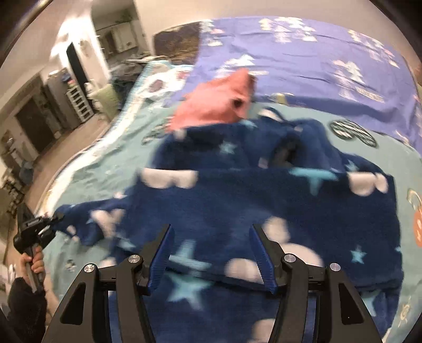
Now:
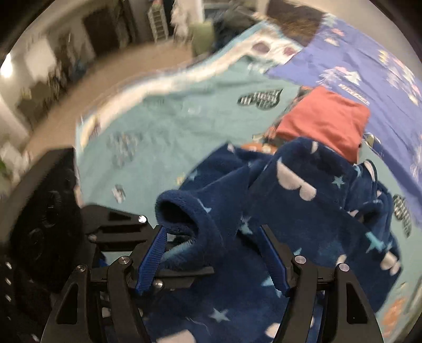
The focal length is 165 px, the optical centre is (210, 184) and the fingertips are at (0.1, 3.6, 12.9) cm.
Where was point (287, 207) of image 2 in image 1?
[165, 204]
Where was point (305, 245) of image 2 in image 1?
[204, 233]
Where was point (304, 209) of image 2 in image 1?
[188, 196]
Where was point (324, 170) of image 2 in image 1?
[209, 149]
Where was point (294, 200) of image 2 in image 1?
[173, 194]
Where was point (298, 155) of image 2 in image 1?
[165, 151]
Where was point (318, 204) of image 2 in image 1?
[205, 183]
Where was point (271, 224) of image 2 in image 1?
[150, 229]
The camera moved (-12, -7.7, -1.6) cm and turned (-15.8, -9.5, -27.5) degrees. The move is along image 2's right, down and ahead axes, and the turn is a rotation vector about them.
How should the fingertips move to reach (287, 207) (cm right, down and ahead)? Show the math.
Match in image 1: (165, 204)
Lens distortion: too large to triangulate
Depth by eye ≈ 20.4 cm
Right of the camera ≈ 10.4 cm
Down from the camera ≈ 3.1 cm
From the fingertips = (right, down, depth) - fingertips = (10.4, 3.1, 20.4) - (0.1, 3.6, 12.9) = (10.3, -0.5, 7.5) cm
Between the fingers? no
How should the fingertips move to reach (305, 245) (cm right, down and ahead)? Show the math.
Match in image 1: (204, 233)
Lens distortion: too large to triangulate
Depth by eye ≈ 17.8 cm
Right of the camera ≈ 12.4 cm
Down from the camera ≈ 7.9 cm
From the fingertips = (right, down, depth) - fingertips = (12.4, 7.9, 17.8) - (0.1, 3.6, 12.9) = (12.3, 4.3, 4.9) cm
Between the fingers? no
